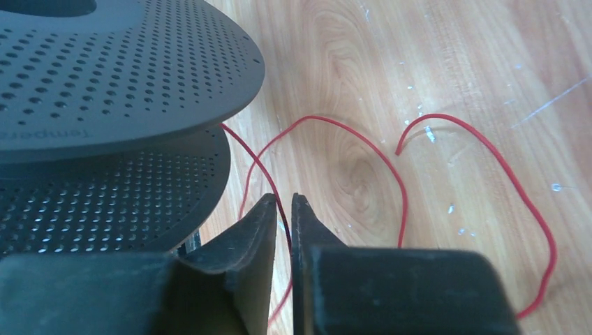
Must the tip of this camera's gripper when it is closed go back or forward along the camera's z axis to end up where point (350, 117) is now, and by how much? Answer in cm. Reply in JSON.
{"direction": "forward", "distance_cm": 2.9}

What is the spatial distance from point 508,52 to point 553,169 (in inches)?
2.09

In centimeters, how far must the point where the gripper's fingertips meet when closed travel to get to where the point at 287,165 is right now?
6.2

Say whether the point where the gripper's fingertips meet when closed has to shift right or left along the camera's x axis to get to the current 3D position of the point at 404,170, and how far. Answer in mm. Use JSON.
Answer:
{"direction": "right", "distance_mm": 65}

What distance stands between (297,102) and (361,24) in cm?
6.1

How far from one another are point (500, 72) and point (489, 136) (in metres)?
0.03

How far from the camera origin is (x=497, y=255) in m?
0.13

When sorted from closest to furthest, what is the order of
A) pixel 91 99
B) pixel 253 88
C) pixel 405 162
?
1. pixel 91 99
2. pixel 253 88
3. pixel 405 162

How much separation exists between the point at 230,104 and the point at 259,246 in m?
0.05

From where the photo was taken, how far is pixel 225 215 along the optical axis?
0.25 m

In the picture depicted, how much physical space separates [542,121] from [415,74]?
0.06 meters

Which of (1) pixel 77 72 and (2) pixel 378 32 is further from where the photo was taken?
(2) pixel 378 32

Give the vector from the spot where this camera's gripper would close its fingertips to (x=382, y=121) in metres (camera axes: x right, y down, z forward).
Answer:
(0.055, -0.043, 0.017)

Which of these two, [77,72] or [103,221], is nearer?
[77,72]

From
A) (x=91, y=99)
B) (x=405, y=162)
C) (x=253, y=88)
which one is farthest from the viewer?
(x=405, y=162)

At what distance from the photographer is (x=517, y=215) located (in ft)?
0.42

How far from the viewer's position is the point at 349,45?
0.18 metres

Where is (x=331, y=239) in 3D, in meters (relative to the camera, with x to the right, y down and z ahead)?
(0.011, 0.021, 0.088)

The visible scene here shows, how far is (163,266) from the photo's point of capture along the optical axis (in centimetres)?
3.5

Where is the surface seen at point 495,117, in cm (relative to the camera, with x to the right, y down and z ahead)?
(9.0, -2.2, 13.2)

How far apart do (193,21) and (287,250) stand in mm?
150

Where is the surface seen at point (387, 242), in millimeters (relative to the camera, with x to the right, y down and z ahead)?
(51, 42, 163)

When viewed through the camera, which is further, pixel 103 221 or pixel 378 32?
pixel 378 32

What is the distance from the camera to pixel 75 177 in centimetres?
12.6

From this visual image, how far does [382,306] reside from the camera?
0.096 feet

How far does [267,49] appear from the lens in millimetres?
223

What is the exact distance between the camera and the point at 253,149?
0.23 meters
